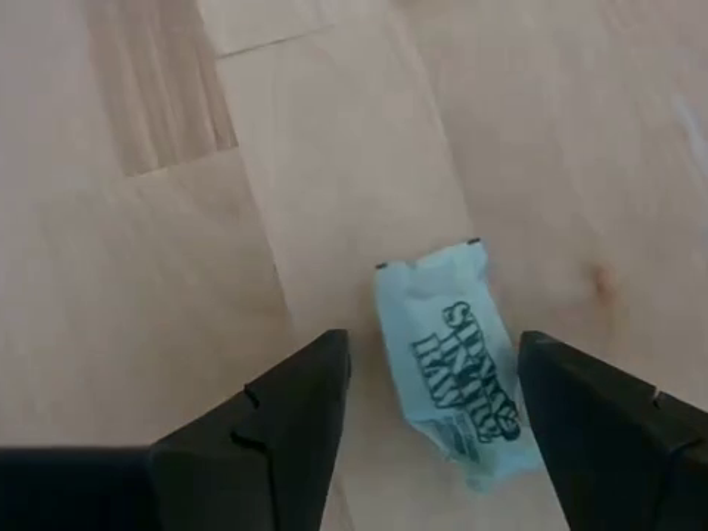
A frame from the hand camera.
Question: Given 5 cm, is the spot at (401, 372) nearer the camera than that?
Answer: no

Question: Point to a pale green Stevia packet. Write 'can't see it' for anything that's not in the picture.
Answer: (455, 370)

